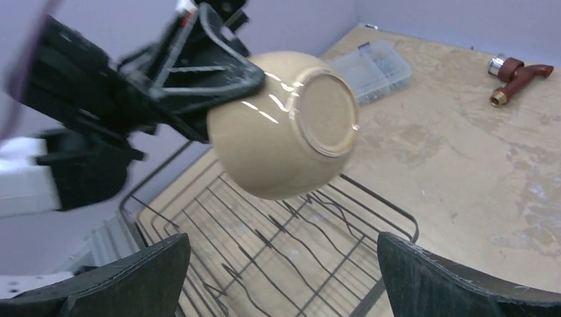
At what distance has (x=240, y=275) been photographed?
1.638 feet

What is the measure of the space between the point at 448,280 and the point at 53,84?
11.29 inches

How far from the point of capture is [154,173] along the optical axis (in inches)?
27.69

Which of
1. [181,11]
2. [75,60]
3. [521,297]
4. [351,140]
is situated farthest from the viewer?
[181,11]

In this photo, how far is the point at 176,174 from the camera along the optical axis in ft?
2.389

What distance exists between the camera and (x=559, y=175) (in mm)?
415

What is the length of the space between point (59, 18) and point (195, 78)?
430 millimetres

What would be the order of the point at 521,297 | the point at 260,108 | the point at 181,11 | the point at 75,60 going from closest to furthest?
the point at 521,297 → the point at 260,108 → the point at 75,60 → the point at 181,11

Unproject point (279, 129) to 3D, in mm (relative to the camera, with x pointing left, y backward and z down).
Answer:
(0, -195, -17)

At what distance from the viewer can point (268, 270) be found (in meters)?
0.489

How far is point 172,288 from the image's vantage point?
120 mm

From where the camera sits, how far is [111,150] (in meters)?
0.291

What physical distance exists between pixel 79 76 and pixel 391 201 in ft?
1.379

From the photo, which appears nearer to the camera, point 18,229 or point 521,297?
point 521,297

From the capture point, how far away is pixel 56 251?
26.02 inches

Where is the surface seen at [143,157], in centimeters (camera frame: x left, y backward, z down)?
(13.5, -31.7, -0.1)

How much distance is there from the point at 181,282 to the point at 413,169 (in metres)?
0.449

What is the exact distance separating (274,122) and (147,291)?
0.121 m

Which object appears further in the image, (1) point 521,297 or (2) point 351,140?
(2) point 351,140

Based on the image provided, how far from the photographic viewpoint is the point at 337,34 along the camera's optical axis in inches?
32.59

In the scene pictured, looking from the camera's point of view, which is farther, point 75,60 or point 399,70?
point 399,70

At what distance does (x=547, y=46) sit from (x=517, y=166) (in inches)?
9.63

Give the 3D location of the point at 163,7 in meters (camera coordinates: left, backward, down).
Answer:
(0.211, -0.579, -0.273)
